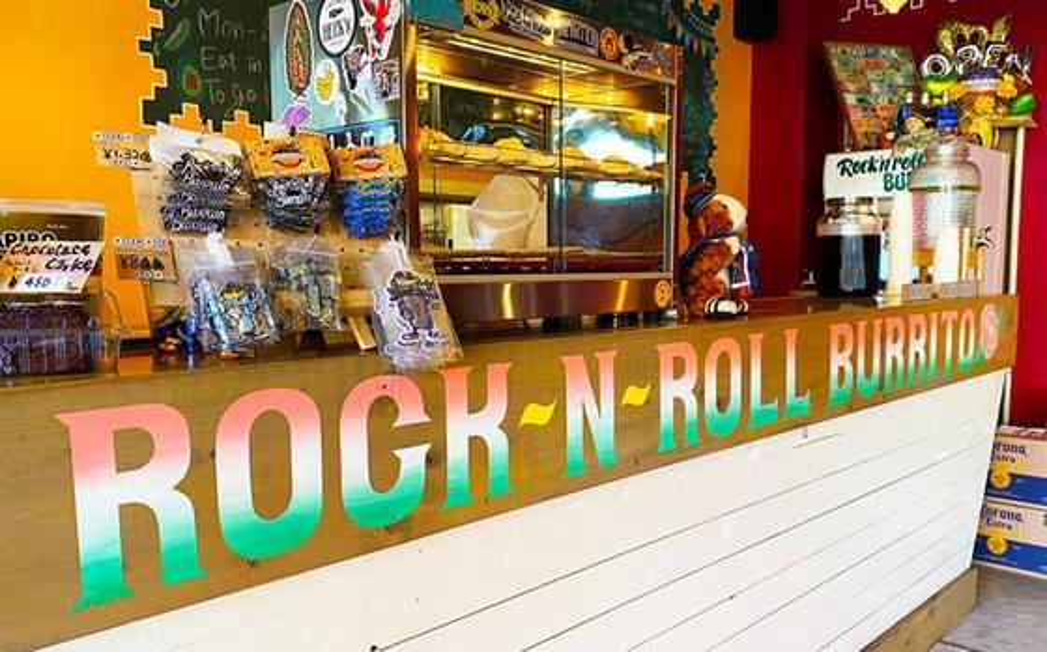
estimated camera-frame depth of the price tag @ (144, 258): 1.8 meters
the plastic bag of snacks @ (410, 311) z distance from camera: 1.8 meters
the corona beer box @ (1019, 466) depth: 3.8 meters
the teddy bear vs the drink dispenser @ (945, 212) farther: The drink dispenser
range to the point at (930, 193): 3.3 meters
